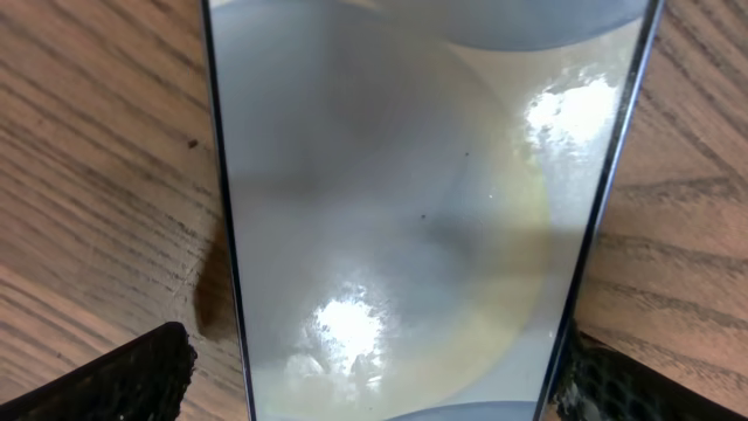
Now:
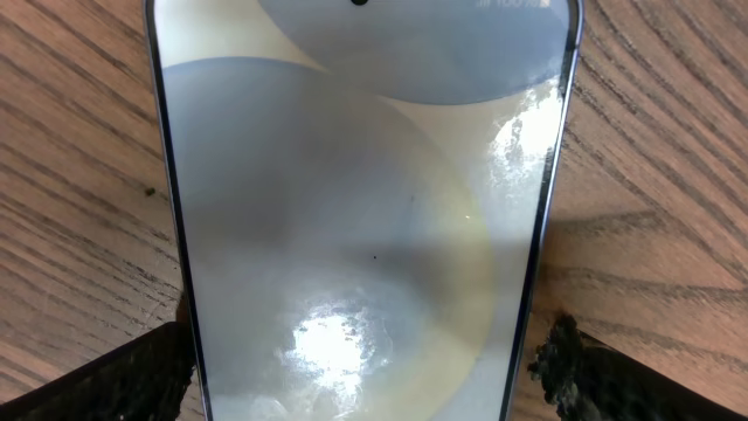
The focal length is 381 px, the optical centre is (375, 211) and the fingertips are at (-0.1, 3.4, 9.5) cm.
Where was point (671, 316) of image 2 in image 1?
[734, 292]
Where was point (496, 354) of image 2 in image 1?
[538, 335]
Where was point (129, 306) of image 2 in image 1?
[169, 262]
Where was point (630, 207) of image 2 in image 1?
[701, 172]
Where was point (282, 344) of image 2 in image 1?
[321, 304]
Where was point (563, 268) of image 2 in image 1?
[620, 236]
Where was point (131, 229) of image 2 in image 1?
[173, 183]
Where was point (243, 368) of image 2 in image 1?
[282, 325]
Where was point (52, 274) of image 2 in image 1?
[96, 226]
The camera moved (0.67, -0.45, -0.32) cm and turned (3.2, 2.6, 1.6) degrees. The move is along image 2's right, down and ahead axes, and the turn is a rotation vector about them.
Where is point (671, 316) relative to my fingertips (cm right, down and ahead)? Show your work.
Match in image 1: (734, 292)
Lens distortion: small
Corrected for the turn = (734, 292) rotated by (-3.2, -2.6, -1.6) degrees = (709, 301)
Parallax in x = 709 − 671 = 38 px
Pixels from centre = 709 − 375 = 334 px
Depth = (focal length × move right − pixels from centre × move ahead) / parallax = (381 × 0.67 − 334 × (-0.32)) / 38 = (255.27 − (-106.88)) / 38 = 362.15 / 38 = 9.5 cm
Right of the camera = (x − centre x) × depth / focal length = (671 − 375) × 9.5 / 381 = 7.4 cm
Down from the camera = (y − centre y) × depth / focal length = (316 − 211) × 9.5 / 381 = 2.6 cm
Offset = (right, down, depth) − fingertips = (7.4, 2.6, 9.5) − (-0.1, 3.4, 9.5) = (7.5, -0.8, 0.0) cm
Would the fingertips close on that exact spot? no
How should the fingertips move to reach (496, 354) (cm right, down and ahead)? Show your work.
Match in image 1: (538, 335)
Lens distortion: small
Corrected for the turn = (538, 335) rotated by (-3.2, -2.6, -1.6) degrees = (525, 352)
Parallax in x = 525 − 496 = 29 px
Pixels from centre = 525 − 375 = 150 px
Depth = (focal length × move right − pixels from centre × move ahead) / parallax = (381 × 0.67 − 150 × (-0.32)) / 29 = (255.27 − (-48)) / 29 = 303.27 / 29 = 10.5 cm
Right of the camera = (x − centre x) × depth / focal length = (496 − 375) × 10.5 / 381 = 3.3 cm
Down from the camera = (y − centre y) × depth / focal length = (354 − 211) × 10.5 / 381 = 3.9 cm
Offset = (right, down, depth) − fingertips = (3.3, 3.9, 10.5) − (-0.1, 3.4, 9.5) = (3.4, 0.5, 1.0) cm
Would the fingertips close on that exact spot? maybe
